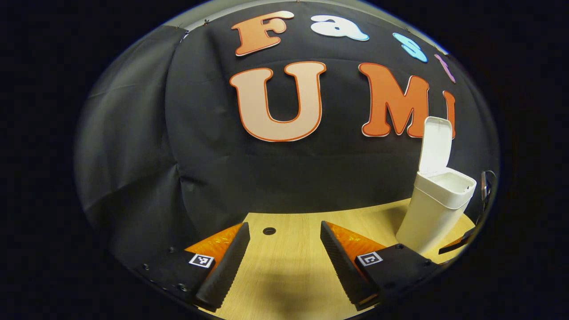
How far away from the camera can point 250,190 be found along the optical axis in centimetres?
58.8

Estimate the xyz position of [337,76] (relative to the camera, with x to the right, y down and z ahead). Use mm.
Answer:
(168, -314, 350)

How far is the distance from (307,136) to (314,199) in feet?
1.00

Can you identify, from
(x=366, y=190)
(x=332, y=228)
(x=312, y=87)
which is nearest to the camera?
(x=332, y=228)

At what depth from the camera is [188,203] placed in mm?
443

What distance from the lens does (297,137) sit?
1.498 ft

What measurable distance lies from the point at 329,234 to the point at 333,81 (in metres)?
0.46

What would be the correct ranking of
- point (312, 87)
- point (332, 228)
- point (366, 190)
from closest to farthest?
point (332, 228) < point (312, 87) < point (366, 190)

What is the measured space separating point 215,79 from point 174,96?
170 mm

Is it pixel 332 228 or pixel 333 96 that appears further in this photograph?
pixel 333 96

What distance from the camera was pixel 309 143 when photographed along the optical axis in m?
0.47

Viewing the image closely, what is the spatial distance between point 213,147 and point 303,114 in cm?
34.0

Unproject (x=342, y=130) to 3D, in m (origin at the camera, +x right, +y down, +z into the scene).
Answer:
(0.192, -0.121, 0.431)

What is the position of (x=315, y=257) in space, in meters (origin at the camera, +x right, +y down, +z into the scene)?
(0.110, 0.381, 0.397)

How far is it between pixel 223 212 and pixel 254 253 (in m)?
0.26

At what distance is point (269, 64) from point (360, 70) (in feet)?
0.99

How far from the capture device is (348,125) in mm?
419

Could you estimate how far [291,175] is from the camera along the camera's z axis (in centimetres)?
53.4

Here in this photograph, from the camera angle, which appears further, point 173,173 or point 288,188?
point 288,188

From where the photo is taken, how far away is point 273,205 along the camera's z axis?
0.62 metres

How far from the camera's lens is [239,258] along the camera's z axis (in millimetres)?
98

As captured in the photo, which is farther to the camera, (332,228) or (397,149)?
(397,149)

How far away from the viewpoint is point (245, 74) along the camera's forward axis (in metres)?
0.38
